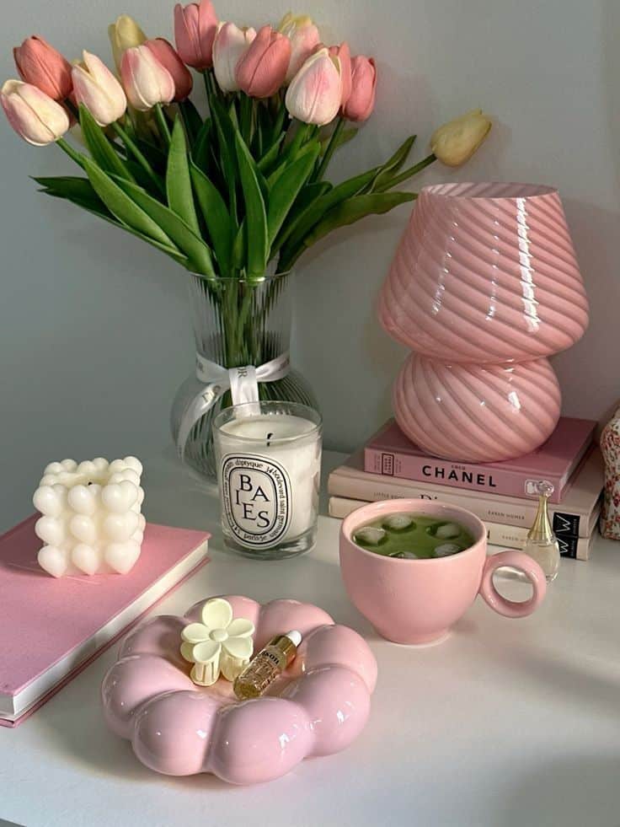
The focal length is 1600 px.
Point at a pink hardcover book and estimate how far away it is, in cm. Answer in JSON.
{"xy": [483, 474], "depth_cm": 122.1}
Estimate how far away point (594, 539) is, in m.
1.23
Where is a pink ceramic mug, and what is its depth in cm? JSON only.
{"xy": [428, 580], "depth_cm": 104.7}
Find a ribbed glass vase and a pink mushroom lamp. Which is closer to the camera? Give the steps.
Ribbed glass vase: at (236, 345), depth ≈ 129.9 cm
Pink mushroom lamp: at (482, 319), depth ≈ 118.0 cm
Compare the depths: 118.0 < 129.9
Closer: pink mushroom lamp
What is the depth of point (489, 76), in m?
1.28
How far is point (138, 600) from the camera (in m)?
1.11
